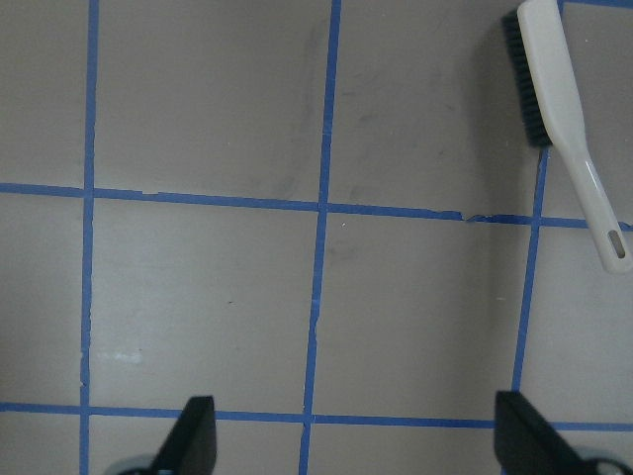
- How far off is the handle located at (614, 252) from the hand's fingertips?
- The handle located at (614, 252) is 0.376 m away.
